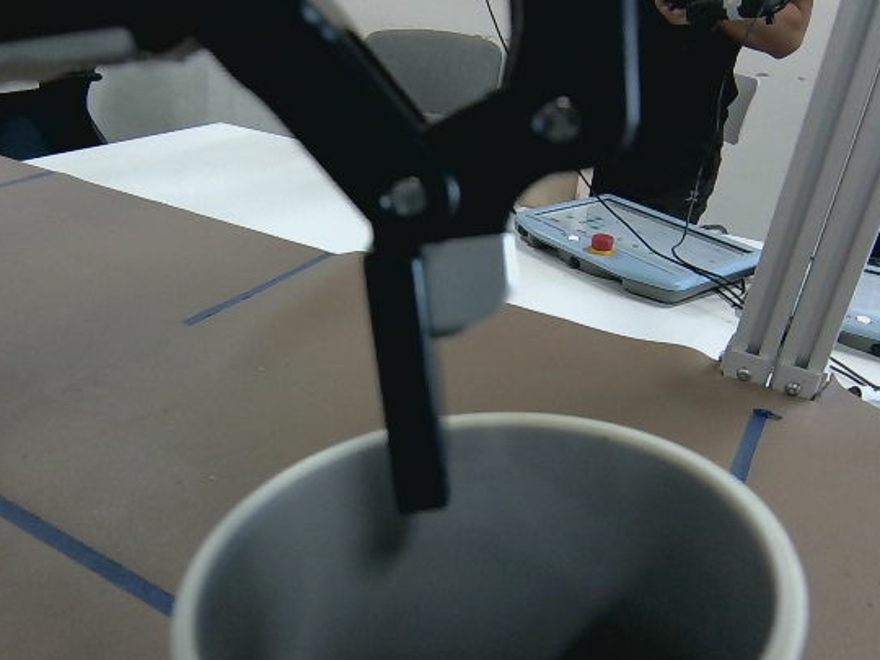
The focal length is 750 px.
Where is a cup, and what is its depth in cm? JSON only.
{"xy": [598, 598], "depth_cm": 13.2}
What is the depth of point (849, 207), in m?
0.466
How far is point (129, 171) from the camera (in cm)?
124.8
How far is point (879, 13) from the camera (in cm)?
42.0
